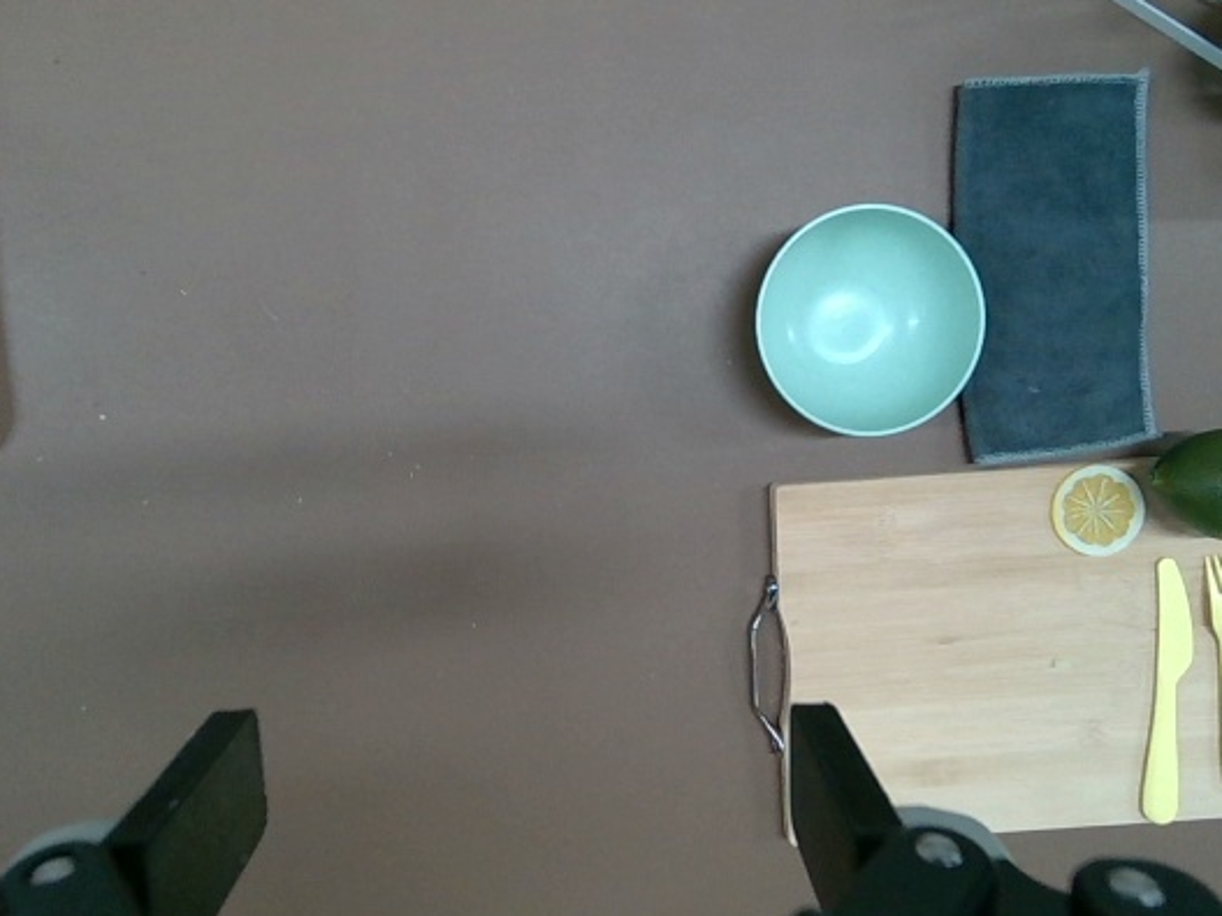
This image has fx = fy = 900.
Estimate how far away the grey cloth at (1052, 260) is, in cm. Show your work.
Actual span ≈ 23.8 cm
Edges: (1048, 77), (1058, 457)
Span in pixels = sqrt((1058 - 1048)^2 + (457 - 77)^2) = 380 px
Depth = focal length * actual span / span in pixels = 900 * 23.8 / 380 = 56.4 cm
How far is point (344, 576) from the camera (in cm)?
57.2
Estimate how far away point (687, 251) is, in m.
0.56
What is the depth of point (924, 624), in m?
0.57
